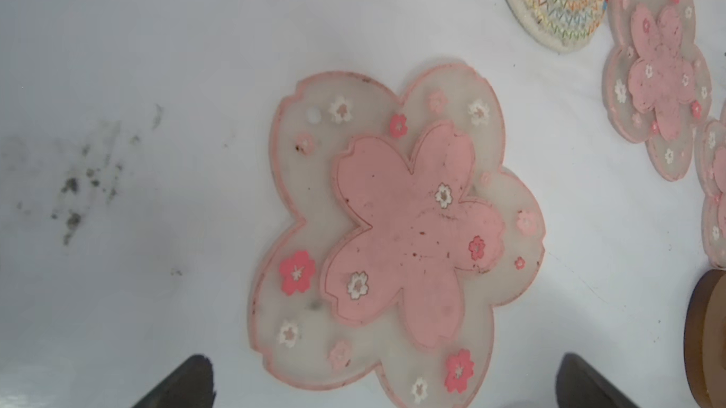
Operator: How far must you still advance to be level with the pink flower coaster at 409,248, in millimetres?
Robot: ~71 millimetres
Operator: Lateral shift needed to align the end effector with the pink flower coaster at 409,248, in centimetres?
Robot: 1.3 centimetres right
